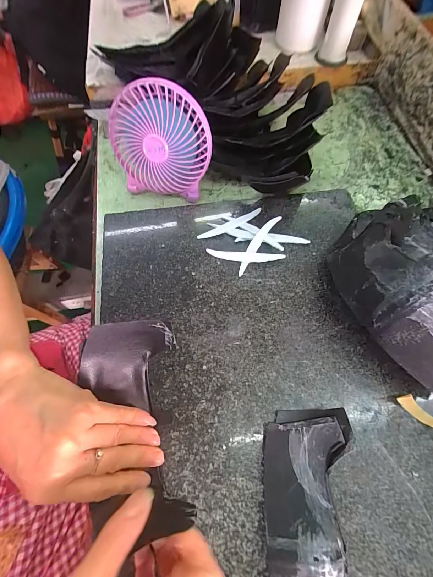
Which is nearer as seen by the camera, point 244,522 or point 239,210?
point 244,522

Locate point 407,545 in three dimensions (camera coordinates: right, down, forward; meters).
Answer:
(0.156, 0.209, 0.223)

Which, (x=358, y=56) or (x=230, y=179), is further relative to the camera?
(x=358, y=56)

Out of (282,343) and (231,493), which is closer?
(231,493)

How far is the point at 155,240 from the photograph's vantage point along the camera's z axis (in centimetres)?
34.8

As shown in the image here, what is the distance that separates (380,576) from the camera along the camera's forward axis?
0.707ft

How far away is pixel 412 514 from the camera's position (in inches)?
9.12

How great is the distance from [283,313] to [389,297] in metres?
0.10

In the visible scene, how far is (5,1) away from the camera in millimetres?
730

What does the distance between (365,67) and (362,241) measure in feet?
1.50

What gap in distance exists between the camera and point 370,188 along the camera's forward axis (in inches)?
16.62

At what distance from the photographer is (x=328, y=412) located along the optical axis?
0.813 ft

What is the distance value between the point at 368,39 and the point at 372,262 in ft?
1.63

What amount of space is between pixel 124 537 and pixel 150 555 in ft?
0.22

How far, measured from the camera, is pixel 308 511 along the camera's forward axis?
0.736 feet

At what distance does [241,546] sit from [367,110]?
2.154 ft

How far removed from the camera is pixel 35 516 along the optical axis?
0.898 ft

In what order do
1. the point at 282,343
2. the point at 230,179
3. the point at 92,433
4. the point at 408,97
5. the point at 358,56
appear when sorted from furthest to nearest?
the point at 358,56
the point at 408,97
the point at 230,179
the point at 282,343
the point at 92,433

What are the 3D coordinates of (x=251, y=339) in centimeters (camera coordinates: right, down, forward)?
(3.7, 5.5, 29.4)

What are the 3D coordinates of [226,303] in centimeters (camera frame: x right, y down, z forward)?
(1.1, 1.8, 31.1)

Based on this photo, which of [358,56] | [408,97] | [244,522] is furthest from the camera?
[358,56]

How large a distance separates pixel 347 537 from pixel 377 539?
0.94 inches

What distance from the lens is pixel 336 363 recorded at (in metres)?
0.28
